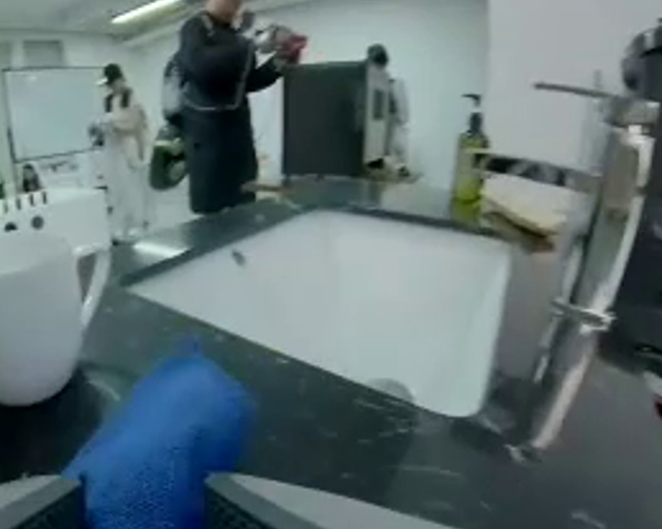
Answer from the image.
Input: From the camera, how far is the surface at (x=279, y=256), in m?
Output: about 0.51 m
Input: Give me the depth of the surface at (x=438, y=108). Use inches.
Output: about 169 in
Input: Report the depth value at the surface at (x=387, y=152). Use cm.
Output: about 204 cm
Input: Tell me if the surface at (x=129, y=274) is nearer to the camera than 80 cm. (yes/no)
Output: yes
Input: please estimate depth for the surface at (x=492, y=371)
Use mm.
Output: about 268 mm
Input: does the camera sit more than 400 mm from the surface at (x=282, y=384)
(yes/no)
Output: no
